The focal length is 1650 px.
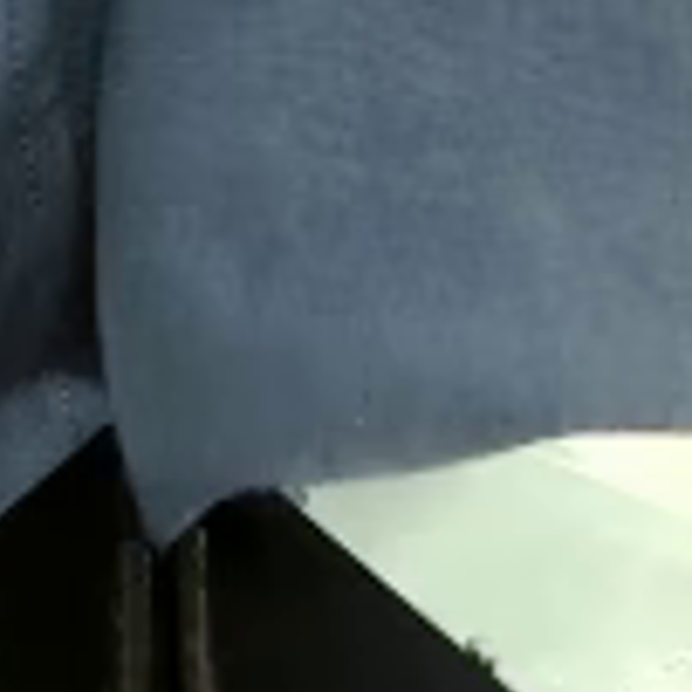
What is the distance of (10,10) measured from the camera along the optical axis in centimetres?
15.3

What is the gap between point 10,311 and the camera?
0.173m

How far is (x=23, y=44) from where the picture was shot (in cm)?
15.6

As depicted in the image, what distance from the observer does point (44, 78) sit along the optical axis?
0.522 ft

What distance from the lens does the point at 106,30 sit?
0.159 meters
